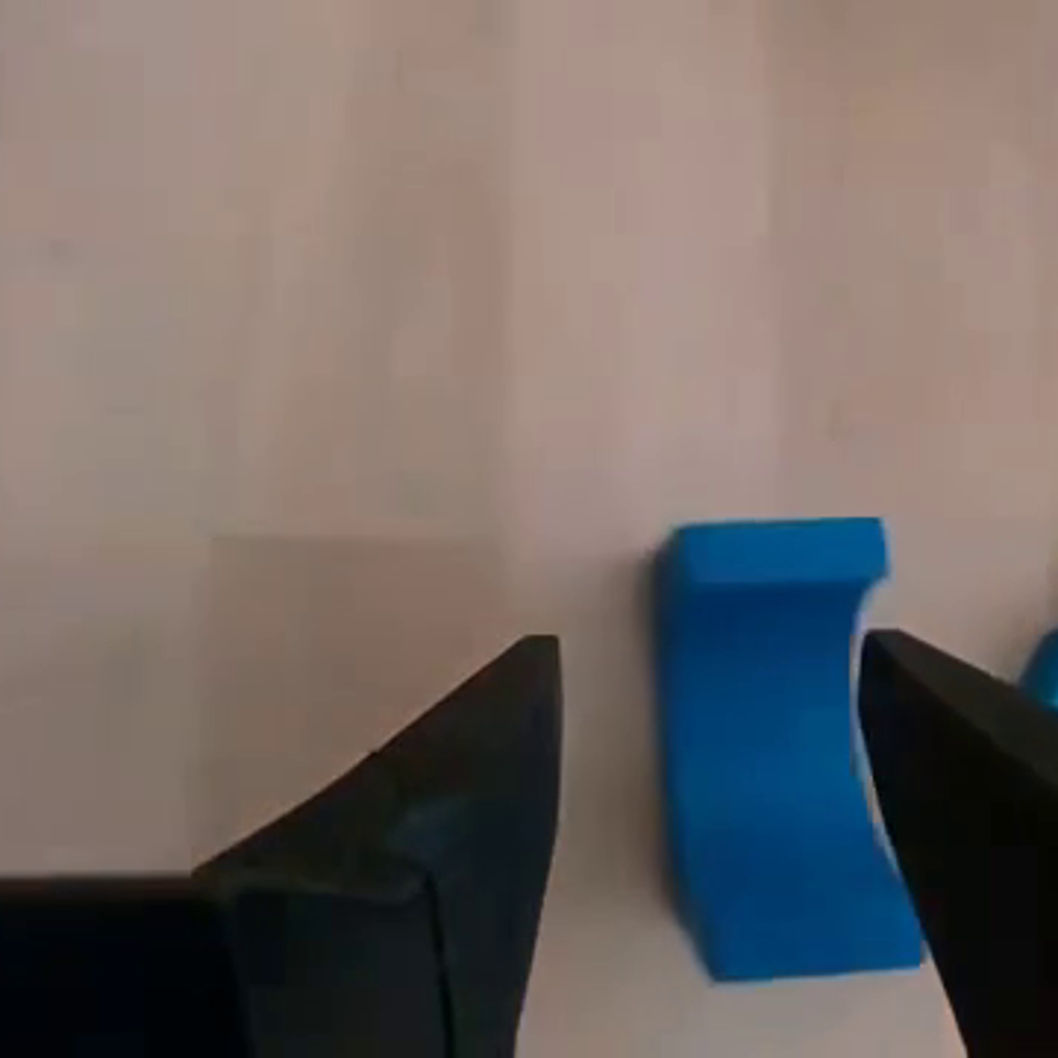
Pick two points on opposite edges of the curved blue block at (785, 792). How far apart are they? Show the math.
True size ≈ 6.7 cm
Opposite edges: (761, 525), (802, 973)
Size in pixels = √((802 − 761)² + (973 − 525)²) = 450 px
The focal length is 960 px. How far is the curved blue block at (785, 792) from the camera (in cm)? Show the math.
Distance = focal length × true size ÷ size in pixels = 960 × 6.7 ÷ 450 = 14.3 cm
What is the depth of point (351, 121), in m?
0.167
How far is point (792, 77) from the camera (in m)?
0.175
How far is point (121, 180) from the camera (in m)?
0.162
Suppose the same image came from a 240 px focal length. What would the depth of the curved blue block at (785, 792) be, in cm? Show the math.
Distance = focal length × true size ÷ size in pixels = 240 × 6.7 ÷ 450 = 3.6 cm
